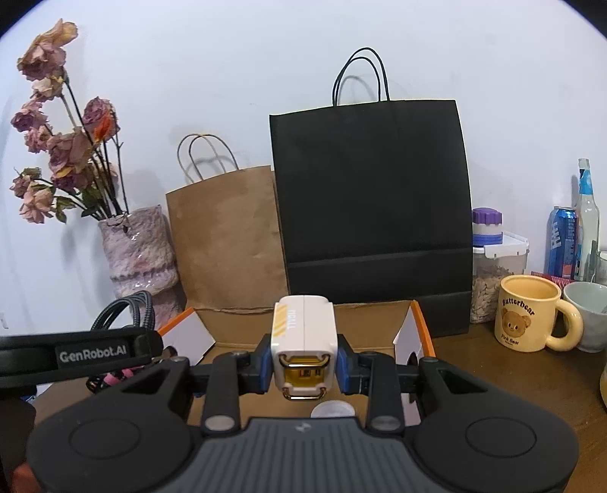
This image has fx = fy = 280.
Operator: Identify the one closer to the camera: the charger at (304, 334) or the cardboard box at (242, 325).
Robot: The charger is in front.
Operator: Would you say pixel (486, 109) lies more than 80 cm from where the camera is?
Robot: no
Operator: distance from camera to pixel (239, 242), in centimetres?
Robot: It's roughly 42.6 cm from the lens.
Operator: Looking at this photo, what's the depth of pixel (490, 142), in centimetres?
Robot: Roughly 38.3 cm.
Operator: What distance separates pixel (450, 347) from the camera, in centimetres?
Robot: The camera is 34.1 cm from pixel (450, 347).
